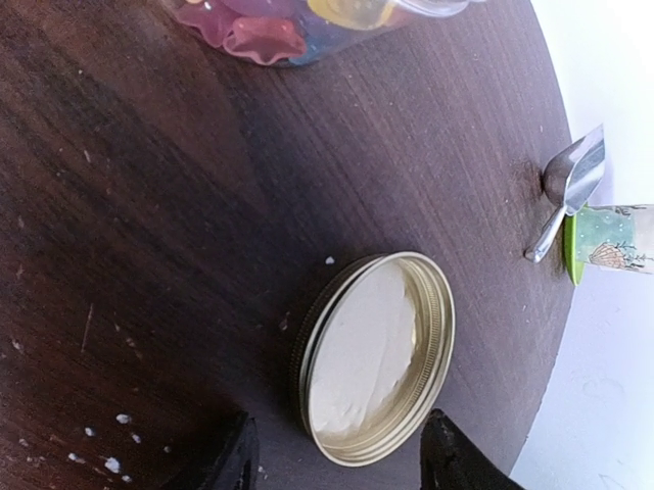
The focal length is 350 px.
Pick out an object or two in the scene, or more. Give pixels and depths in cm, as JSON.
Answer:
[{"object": "gold lid", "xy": [377, 357], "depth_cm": 13.0}]

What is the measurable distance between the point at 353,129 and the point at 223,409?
9.9 cm

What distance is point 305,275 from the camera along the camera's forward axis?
10.6cm

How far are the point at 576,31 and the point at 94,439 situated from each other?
0.547 m

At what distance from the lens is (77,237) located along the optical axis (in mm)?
63

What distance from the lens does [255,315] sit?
9.5 cm

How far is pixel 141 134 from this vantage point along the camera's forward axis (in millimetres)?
71

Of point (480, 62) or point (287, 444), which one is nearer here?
point (287, 444)

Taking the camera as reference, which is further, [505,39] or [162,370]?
[505,39]

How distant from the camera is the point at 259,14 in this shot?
0.068 metres

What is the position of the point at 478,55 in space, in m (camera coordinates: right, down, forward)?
(0.093, -0.119, 0.186)

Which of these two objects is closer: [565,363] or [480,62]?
[480,62]

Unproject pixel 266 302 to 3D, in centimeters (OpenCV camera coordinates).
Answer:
(-1.9, 1.7, 9.8)

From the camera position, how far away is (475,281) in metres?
0.188

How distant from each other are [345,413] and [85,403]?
9.1 centimetres

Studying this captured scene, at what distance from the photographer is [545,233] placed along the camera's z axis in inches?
9.68

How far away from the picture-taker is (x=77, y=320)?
0.206 ft

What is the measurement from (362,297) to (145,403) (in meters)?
0.078
